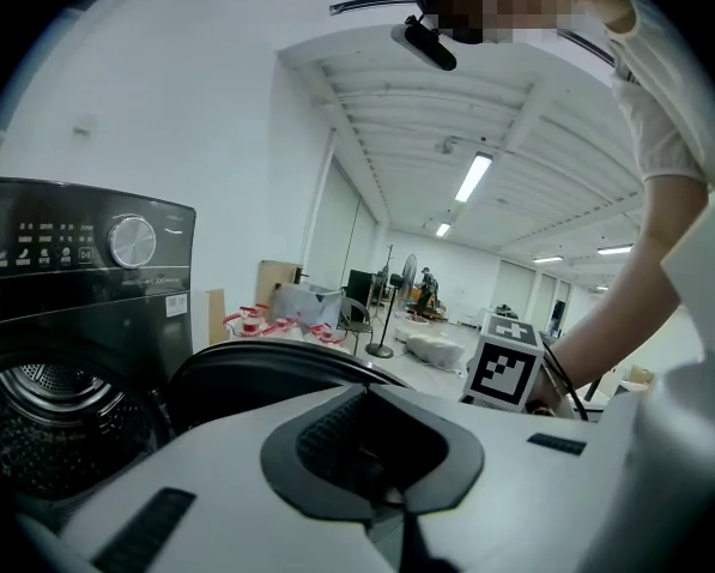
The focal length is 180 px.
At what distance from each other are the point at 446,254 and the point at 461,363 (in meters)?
3.702

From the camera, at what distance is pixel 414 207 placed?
4155 mm

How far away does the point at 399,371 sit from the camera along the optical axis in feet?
6.422

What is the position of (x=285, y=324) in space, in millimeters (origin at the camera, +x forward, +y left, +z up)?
(976, 410, -212)

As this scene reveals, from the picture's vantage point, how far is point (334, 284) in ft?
11.202

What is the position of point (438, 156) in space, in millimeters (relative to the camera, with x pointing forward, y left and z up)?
(2135, -1136, 1858)

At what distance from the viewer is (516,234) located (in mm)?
3450

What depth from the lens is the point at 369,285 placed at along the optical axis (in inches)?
113.58

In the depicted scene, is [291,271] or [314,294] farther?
[291,271]

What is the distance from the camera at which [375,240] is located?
5269 mm

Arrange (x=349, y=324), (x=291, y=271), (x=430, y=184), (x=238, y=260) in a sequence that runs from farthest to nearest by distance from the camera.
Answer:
(x=430, y=184), (x=349, y=324), (x=291, y=271), (x=238, y=260)

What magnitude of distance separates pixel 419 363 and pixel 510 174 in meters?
2.954

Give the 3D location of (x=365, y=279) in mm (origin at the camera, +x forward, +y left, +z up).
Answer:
(2899, -134, 107)

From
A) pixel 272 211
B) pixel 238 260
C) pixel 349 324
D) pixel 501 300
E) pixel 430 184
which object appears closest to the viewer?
pixel 238 260

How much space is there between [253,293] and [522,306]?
6.683m

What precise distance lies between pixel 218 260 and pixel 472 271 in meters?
5.840

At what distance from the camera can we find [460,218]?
388.5cm

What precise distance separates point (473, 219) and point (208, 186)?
468.7cm

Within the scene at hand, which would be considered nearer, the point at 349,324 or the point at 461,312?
the point at 349,324

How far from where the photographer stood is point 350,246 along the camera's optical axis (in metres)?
3.755

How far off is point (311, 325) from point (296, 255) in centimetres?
86.0

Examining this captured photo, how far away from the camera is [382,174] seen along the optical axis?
307.4 centimetres

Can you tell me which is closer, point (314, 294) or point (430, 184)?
point (314, 294)
